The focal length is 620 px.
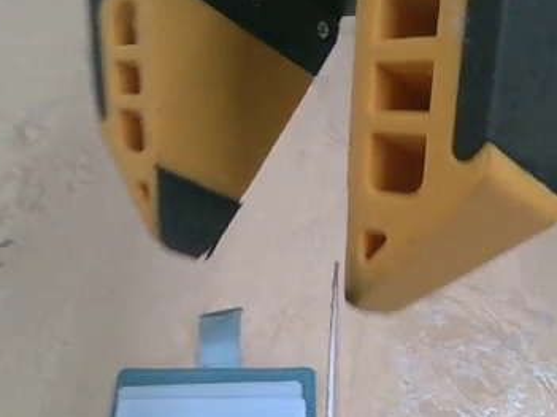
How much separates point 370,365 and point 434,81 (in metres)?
0.260

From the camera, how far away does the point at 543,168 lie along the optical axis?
9.8cm

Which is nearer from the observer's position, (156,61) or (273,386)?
(156,61)

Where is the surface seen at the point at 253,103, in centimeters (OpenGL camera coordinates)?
(-0.6, 2.6, -16.2)

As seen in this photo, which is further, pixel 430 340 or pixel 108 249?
pixel 108 249

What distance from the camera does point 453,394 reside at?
0.314 meters

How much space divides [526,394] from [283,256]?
0.161m

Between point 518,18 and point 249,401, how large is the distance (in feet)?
0.860

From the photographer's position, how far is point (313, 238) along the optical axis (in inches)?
15.40

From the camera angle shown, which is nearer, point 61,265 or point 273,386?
point 273,386

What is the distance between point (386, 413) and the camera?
0.309 m

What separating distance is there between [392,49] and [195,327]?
27.8 centimetres

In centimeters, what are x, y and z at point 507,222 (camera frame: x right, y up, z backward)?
(3.8, -0.2, -9.9)

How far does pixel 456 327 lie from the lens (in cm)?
34.2

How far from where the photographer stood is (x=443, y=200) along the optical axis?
0.092 meters

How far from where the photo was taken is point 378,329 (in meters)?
0.344

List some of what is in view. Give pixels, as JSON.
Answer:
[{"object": "single card", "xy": [332, 368]}]

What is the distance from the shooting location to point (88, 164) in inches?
17.50
